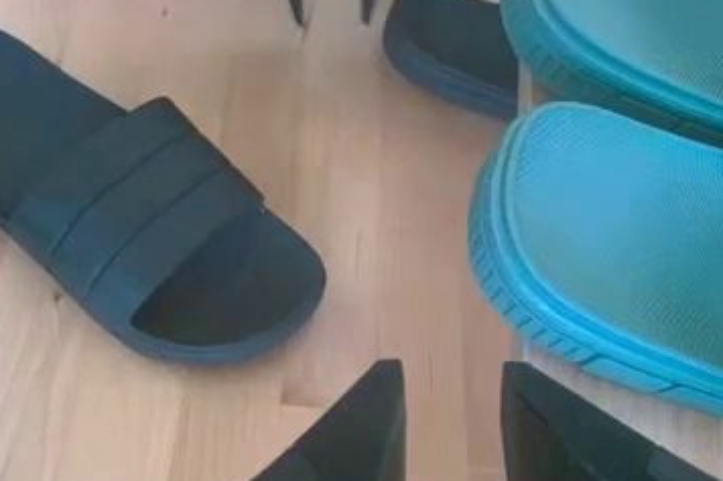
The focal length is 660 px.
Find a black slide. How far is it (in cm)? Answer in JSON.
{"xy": [102, 179], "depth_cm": 29.2}
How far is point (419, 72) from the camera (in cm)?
42.2
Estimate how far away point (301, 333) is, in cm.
34.3
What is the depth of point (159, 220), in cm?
30.1
